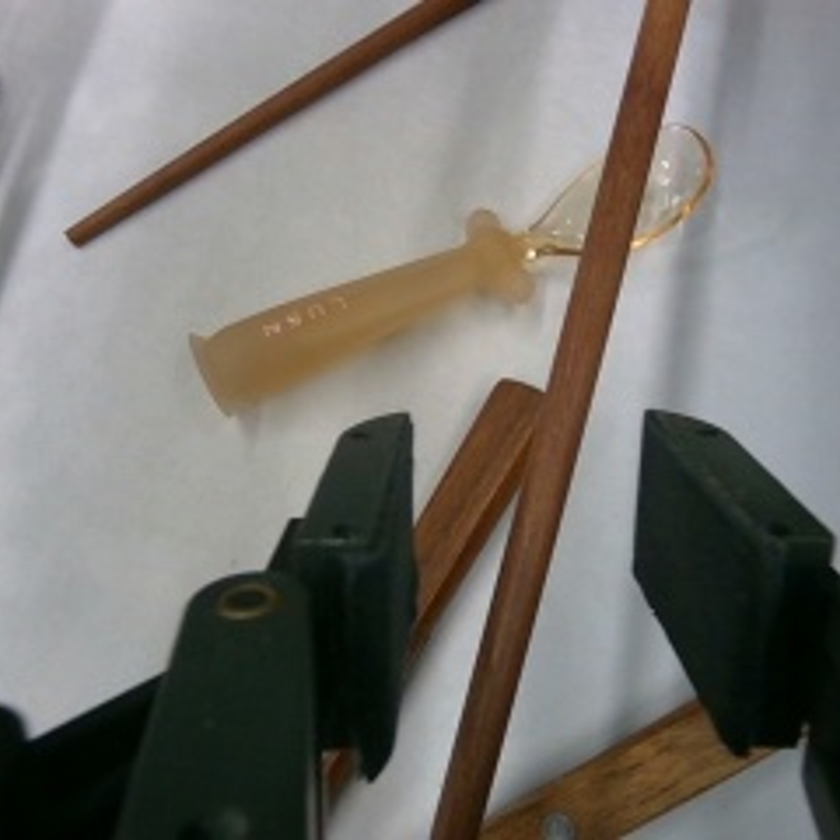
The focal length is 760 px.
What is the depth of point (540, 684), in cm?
16.3
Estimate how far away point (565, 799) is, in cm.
14.8
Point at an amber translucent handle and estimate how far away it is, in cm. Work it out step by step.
Pixel: (288, 341)
Edges: (201, 370), (524, 246)
Apparent span = √((524 - 201)² + (370 - 246)²) = 346 px
Actual span ≈ 8.0 cm
Depth = focal length · actual span / apparent span = 760 · 8.0 / 346 = 17.6 cm
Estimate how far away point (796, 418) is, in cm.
17.7
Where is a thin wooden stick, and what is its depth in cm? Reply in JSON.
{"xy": [138, 197], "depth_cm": 19.6}
